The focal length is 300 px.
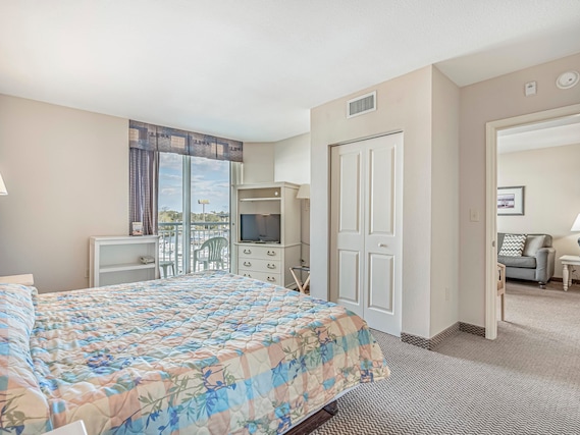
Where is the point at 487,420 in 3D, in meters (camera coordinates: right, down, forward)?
(1.14, 1.17, 1.80)

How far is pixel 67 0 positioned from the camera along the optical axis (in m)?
1.80

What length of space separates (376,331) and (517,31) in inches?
110

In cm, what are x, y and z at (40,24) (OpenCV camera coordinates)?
(-174, -134, 203)

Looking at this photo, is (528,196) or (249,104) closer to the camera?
(249,104)

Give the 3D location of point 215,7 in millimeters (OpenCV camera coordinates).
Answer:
(-478, -1341, 1914)

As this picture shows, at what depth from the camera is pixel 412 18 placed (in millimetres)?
2075

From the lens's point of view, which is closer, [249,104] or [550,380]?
[550,380]

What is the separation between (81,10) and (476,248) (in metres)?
3.79

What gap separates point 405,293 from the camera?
9.59ft

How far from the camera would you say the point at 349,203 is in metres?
3.46

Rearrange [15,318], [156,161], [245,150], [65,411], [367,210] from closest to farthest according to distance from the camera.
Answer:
[65,411]
[15,318]
[367,210]
[156,161]
[245,150]

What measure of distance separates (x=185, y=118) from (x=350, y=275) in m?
2.99

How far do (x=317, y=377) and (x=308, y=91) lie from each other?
2.76 meters

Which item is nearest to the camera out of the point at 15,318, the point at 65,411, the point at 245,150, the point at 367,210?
the point at 65,411

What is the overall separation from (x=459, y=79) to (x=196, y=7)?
8.32ft

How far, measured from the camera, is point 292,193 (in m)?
4.84

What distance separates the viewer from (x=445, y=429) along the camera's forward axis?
5.65 feet

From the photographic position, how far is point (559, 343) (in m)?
2.90

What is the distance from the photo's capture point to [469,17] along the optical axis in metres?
2.09

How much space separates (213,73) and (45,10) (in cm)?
125

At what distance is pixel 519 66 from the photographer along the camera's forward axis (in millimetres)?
2809

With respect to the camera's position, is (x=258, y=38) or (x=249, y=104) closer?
(x=258, y=38)
